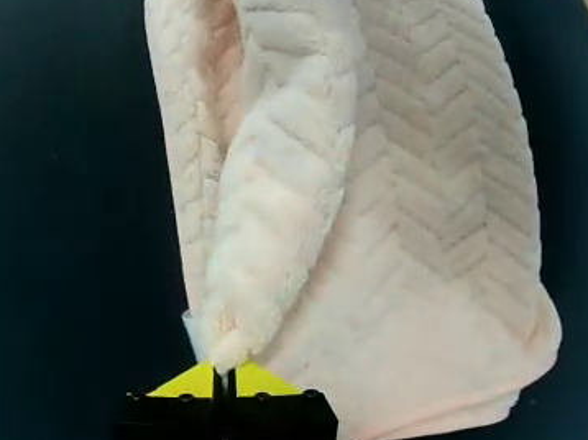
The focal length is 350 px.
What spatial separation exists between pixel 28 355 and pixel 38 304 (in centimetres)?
3.1

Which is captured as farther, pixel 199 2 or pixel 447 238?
pixel 447 238

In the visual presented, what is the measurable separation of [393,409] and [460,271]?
0.068 meters

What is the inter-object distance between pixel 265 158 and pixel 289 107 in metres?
0.020

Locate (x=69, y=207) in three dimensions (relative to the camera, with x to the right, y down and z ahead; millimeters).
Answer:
(-111, -7, 148)

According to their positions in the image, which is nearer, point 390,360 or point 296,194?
point 296,194

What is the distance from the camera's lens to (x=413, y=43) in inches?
5.88

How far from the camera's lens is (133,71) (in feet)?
0.525

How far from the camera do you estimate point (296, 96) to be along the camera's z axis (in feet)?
0.380

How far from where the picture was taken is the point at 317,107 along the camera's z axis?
0.380ft

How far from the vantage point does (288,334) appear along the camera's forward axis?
5.16 inches

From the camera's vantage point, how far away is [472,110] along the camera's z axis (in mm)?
147

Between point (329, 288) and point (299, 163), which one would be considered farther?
point (329, 288)

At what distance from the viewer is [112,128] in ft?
0.510

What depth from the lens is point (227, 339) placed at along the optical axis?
0.105 metres

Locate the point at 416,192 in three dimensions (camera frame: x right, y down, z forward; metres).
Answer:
(0.055, -0.012, 0.149)

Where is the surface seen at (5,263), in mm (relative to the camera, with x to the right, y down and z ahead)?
(-151, 24, 137)

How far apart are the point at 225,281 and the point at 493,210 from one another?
0.124m

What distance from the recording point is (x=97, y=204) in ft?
0.494

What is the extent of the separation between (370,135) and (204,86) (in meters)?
0.072

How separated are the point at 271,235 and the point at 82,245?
102 millimetres
